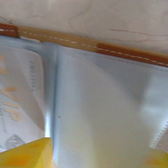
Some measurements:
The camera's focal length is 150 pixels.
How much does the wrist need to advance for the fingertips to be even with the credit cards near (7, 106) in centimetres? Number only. 1.8
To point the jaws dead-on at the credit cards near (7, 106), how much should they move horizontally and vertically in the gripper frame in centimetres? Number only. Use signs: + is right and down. -5.1, -1.7
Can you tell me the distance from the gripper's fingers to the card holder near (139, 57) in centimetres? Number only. 6.2
